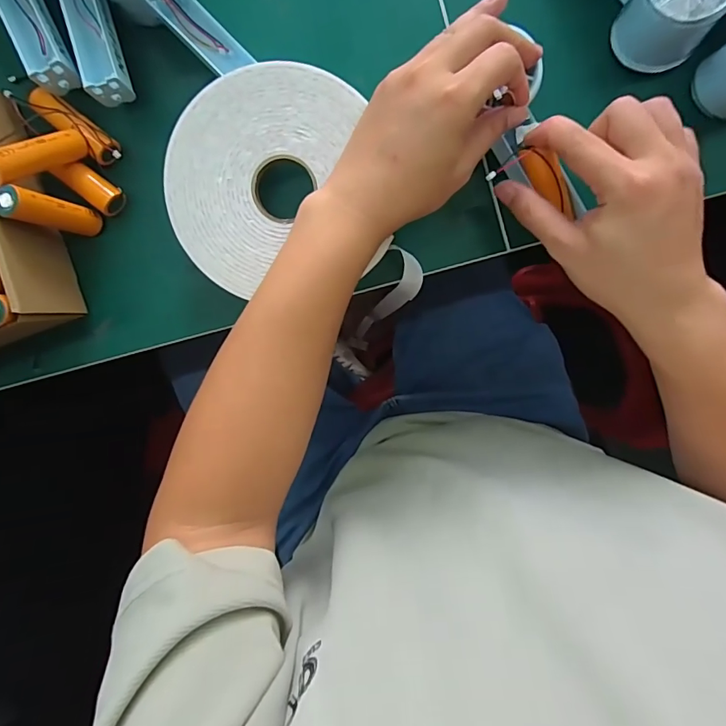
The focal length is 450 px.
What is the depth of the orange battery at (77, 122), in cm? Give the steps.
Endpoints: (31, 90), (117, 160)
Real size ≈ 8.3 cm
Size in pixels = sqrt((117 - 31)^2 + (160 - 90)^2) = 111 px
Depth = focal length * real size / size in pixels = 450 * 8.3 / 111 = 33.6 cm
